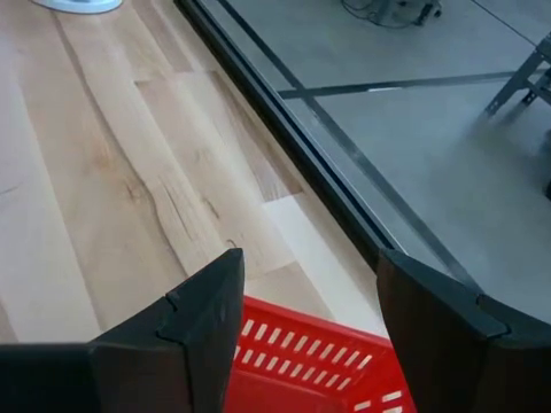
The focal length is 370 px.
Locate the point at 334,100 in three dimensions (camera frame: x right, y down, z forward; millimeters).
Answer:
(331, -594, 2079)

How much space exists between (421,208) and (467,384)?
178.6cm

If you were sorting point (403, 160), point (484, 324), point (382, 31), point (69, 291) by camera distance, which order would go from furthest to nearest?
point (382, 31) → point (403, 160) → point (69, 291) → point (484, 324)

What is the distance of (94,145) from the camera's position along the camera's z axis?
0.921 feet

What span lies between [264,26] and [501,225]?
1.80 metres

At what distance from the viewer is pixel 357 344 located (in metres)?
0.18

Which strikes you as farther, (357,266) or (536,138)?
(536,138)

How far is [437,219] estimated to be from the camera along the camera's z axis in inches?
67.62

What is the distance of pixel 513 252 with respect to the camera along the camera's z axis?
172.9 cm

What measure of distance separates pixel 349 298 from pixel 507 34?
4.42 m

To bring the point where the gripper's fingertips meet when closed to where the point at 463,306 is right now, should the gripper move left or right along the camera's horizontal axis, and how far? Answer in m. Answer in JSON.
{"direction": "right", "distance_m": 0.023}

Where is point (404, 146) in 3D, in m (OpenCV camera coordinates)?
(0.698, -0.326, 2.000)

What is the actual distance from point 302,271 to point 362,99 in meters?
2.08

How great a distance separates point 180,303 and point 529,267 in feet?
6.70

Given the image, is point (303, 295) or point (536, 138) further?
point (536, 138)

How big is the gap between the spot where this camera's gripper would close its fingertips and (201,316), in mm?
50

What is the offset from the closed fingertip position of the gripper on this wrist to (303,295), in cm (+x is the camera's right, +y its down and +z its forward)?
(0.6, 4.2, 14.4)

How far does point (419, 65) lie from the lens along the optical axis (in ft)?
8.79

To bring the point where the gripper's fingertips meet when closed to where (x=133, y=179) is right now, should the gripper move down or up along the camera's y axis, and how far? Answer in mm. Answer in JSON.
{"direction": "up", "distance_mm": 37}

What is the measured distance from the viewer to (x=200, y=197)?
10.97 inches

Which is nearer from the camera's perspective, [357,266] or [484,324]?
[484,324]

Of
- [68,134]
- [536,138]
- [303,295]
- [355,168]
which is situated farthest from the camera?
[536,138]

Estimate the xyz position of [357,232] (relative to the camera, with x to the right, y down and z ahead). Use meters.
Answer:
(0.064, 0.020, 0.291)

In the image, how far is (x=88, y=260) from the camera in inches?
8.84

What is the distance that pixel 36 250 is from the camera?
8.64 inches

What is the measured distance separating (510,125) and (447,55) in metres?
0.82

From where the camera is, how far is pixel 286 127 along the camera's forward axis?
33.7cm
